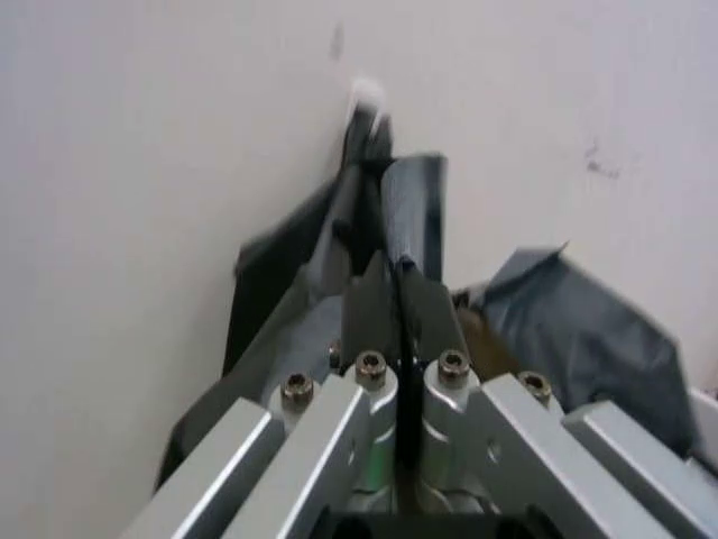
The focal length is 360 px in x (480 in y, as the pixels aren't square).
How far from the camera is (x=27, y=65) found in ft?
1.08

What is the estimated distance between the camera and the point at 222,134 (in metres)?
0.42

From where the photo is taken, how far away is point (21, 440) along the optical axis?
0.39m

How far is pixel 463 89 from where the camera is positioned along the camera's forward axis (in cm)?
56.1

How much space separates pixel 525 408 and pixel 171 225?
0.43 meters

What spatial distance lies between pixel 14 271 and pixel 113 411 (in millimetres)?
153

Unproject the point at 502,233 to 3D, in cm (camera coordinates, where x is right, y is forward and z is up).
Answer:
(26.1, 66.7, 5.4)

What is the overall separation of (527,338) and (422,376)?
142 millimetres

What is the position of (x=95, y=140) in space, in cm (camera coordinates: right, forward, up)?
(-26.8, 36.5, 10.0)

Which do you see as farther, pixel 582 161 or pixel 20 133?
pixel 582 161

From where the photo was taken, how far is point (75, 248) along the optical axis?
37.6 cm

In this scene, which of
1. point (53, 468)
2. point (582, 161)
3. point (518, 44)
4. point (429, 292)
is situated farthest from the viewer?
point (582, 161)

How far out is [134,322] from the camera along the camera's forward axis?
1.372 feet

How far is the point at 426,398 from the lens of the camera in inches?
3.37

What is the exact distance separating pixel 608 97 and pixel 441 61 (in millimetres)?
418

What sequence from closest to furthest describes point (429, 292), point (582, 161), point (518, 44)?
point (429, 292) → point (518, 44) → point (582, 161)

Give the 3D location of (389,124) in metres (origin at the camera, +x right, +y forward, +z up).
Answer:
(0.041, 0.485, 0.148)

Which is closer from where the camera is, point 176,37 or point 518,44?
point 176,37

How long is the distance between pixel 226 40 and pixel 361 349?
39.6 centimetres

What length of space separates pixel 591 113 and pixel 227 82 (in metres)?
0.68

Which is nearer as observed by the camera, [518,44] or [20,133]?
[20,133]

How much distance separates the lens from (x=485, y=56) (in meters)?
0.56

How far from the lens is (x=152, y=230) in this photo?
40.6 centimetres
